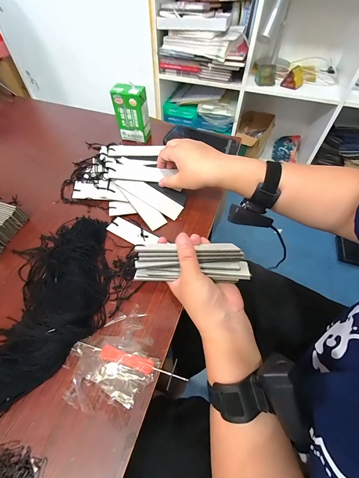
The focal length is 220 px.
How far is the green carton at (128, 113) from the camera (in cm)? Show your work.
Edge pixels: (127, 83), (135, 142)
True size ≈ 13.1 cm
Size in the image = √((135 - 127)² + (142 - 83)²) = 60 px
Distance from the camera = focal length · true size / size in the image = 220 · 13.1 / 60 = 48.0 cm
